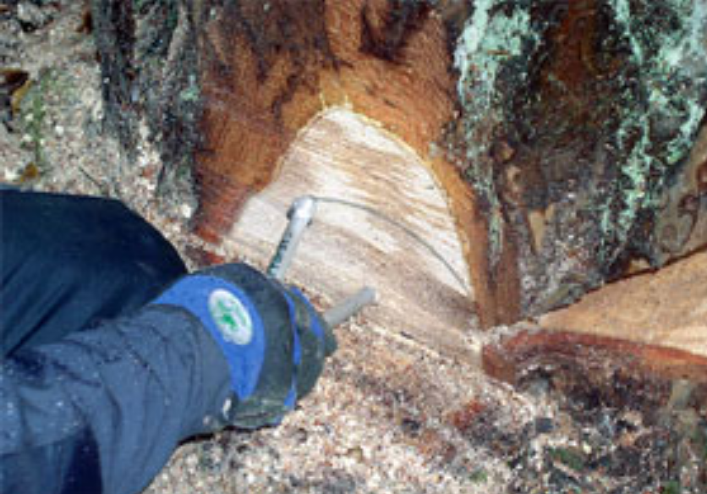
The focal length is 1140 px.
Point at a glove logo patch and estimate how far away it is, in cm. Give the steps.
Pixel: (231, 317)
Endpoints: (214, 290), (247, 343)
Apparent size = sqrt((247 - 214)^2 + (343 - 290)^2) = 62 px
Actual size: about 4.5 cm
Depth = focal length * actual size / apparent size = 1140 * 4.5 / 62 = 82.7 cm
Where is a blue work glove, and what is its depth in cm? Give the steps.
Pixel: (257, 340)
Endpoints: (211, 269), (294, 404)
Apparent size = sqrt((294 - 211)^2 + (404 - 269)^2) = 158 px
Actual size: about 11.6 cm
Depth = focal length * actual size / apparent size = 1140 * 11.6 / 158 = 83.7 cm
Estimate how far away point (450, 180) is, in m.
0.836
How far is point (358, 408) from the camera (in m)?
0.953
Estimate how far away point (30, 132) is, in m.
1.051
